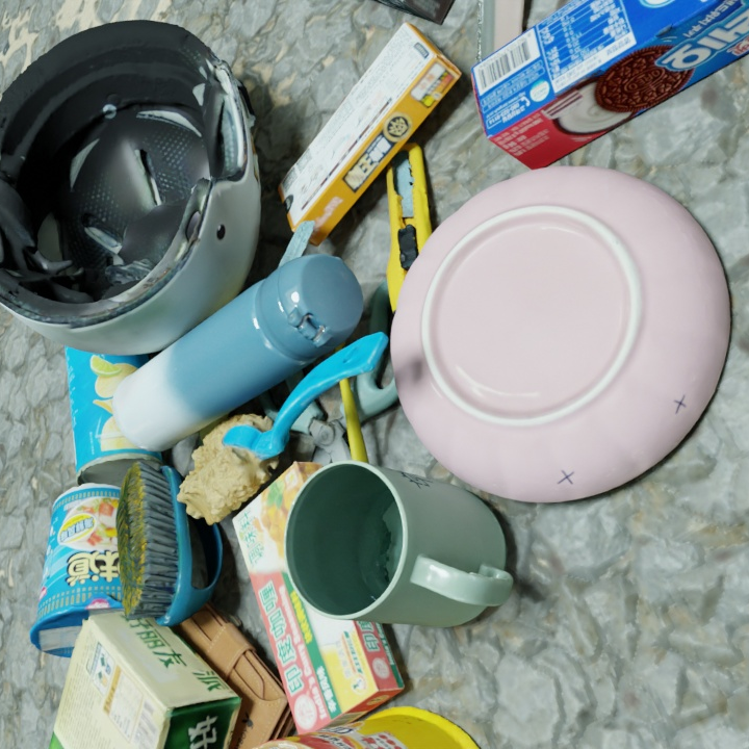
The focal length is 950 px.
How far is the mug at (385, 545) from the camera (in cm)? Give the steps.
Edge pixels: (285, 545), (506, 545)
Physical span across the line of sight ≈ 11.9 cm
Span in pixels = 506 - 285 = 221 px
Distance from the camera = focal length * physical span / span in pixels = 950 * 11.9 / 221 = 51.2 cm
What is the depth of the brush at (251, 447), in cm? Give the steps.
Edge pixels: (179, 491), (376, 366)
Physical span across the line of sight ≈ 14.7 cm
Span in pixels = sqrt((376 - 179)^2 + (491 - 366)^2) = 233 px
Distance from the camera = focal length * physical span / span in pixels = 950 * 14.7 / 233 = 59.9 cm
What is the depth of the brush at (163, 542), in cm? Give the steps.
Edge pixels: (158, 461), (168, 626)
Physical span across the line of sight ≈ 11.8 cm
Span in pixels = sqrt((168 - 158)^2 + (626 - 461)^2) = 165 px
Distance from the camera = focal length * physical span / span in pixels = 950 * 11.8 / 165 = 67.9 cm
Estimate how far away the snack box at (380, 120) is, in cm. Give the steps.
Edge pixels: (435, 46), (291, 228)
Physical span across the line of sight ≈ 16.2 cm
Span in pixels = sqrt((435 - 291)^2 + (228 - 46)^2) = 232 px
Distance from the camera = focal length * physical span / span in pixels = 950 * 16.2 / 232 = 66.3 cm
